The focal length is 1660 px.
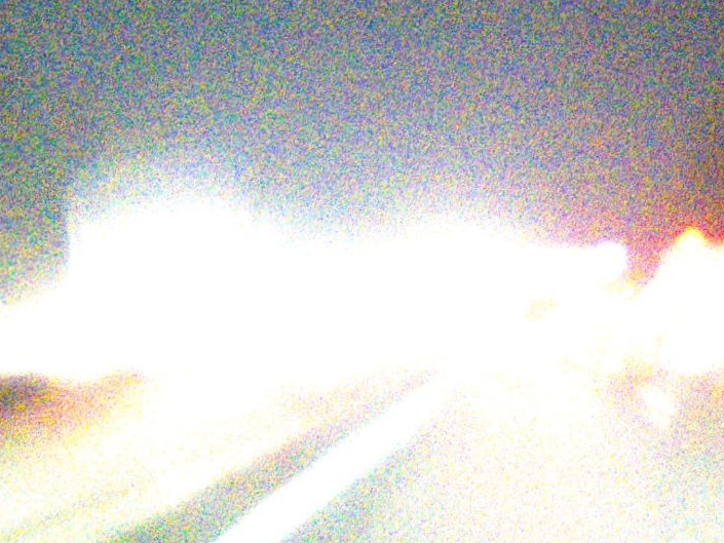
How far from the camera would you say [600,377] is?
28777mm

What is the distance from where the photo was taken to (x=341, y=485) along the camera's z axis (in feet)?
48.0

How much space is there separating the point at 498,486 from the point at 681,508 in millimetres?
1822

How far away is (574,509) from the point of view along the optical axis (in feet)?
41.6

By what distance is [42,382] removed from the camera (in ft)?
58.4

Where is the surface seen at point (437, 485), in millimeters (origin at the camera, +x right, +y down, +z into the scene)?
(644, 1740, 14163)

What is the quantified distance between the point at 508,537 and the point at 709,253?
62.7 metres

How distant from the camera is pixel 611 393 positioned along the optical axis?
2876 centimetres

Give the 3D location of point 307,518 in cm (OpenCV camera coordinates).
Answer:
(-40, 175, 1247)

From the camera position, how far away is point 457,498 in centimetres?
1344

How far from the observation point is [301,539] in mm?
11467

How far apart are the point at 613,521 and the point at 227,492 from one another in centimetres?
343

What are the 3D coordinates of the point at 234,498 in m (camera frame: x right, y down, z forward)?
(-1.01, 1.74, 13.56)

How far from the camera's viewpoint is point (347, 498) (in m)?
13.6

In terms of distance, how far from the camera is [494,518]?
12225 millimetres

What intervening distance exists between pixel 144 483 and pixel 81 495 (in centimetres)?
157

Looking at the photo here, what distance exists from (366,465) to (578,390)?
42.1 feet
